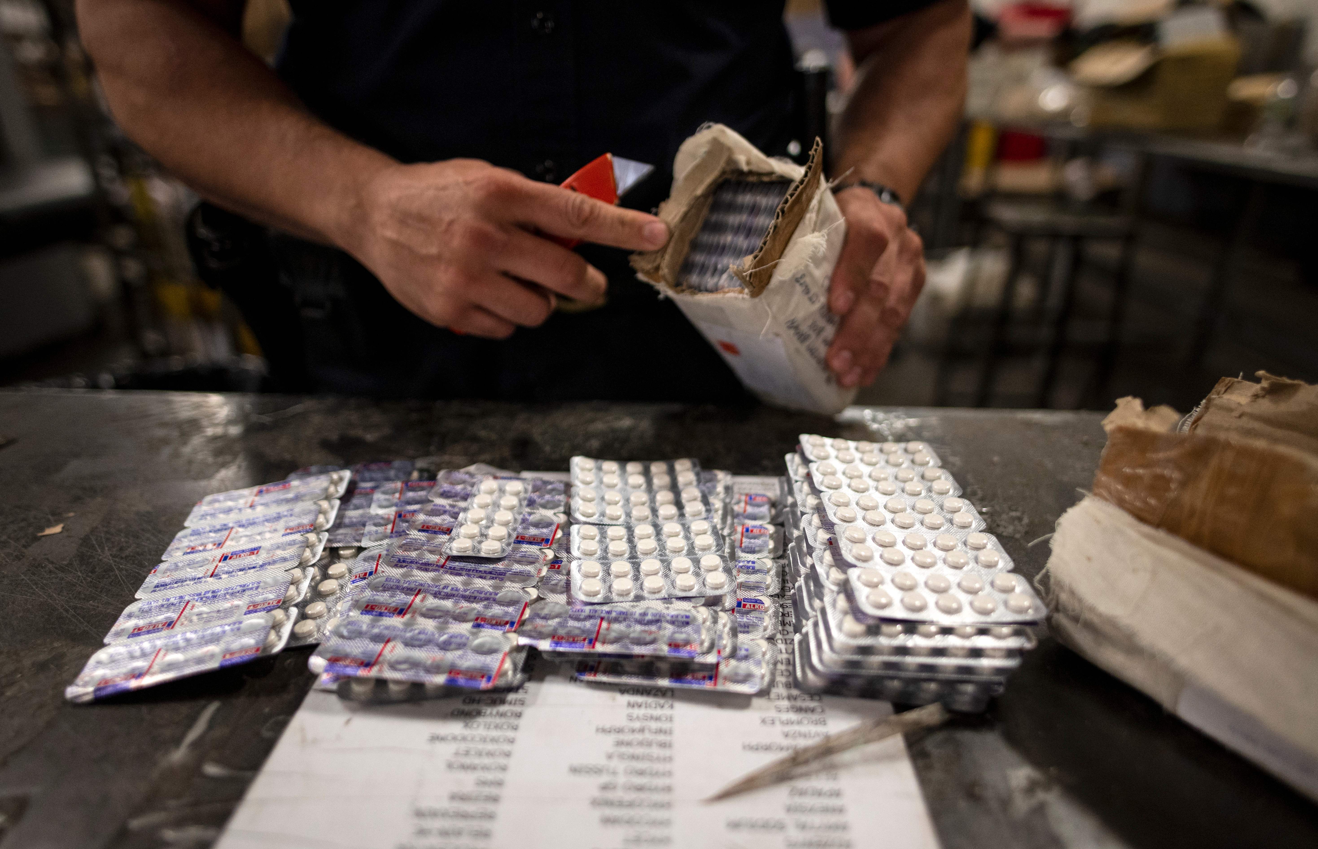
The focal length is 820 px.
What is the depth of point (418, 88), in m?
0.563
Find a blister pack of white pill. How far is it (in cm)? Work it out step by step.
Position in the image: (173, 658)
Endpoints: (65, 690), (276, 629)
Apparent size = √((276 - 65)² + (690 - 629)²) = 220 px
True size ≈ 9.3 cm
Depth = focal length × true size / apparent size = 820 × 9.3 / 220 = 34.7 cm
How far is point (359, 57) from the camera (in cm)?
56.9
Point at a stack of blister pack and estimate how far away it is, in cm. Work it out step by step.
Position in the image: (220, 588)
Endpoints: (70, 699), (349, 475)
Apparent size = √((349 - 70)² + (699 - 475)²) = 358 px
True size ≈ 16.8 cm
Depth = focal length × true size / apparent size = 820 × 16.8 / 358 = 38.5 cm
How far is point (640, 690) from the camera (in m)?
0.348
